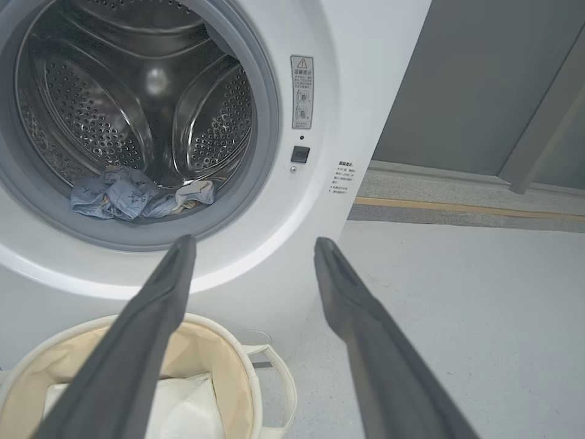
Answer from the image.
| distance from camera to the white sheet near 183,405 | 46.9cm |
| camera-to-point 19,389 distance | 32.3cm |
| the basket near 220,360 z-depth | 47.7cm |
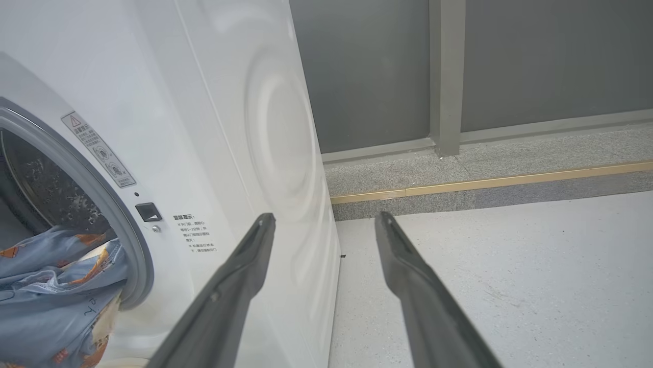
| distance from camera to the granite sill near 398,171 | 108.2cm |
| camera-to-brass strip near 510,178 distance | 88.4cm |
| point 488,244 z-depth | 79.9cm |
